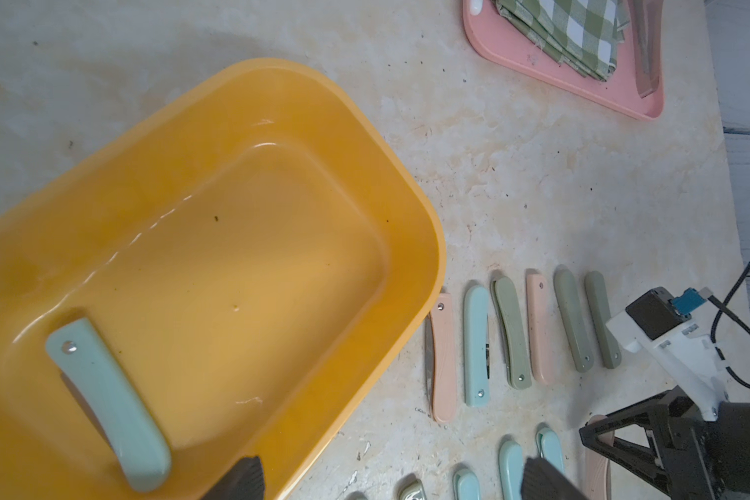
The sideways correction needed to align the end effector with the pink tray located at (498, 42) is 4.7 inches right.
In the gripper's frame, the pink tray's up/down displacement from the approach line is 5.1 inches up.
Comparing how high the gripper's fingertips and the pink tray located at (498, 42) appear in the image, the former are lower.
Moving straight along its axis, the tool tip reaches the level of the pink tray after 13.2 inches.
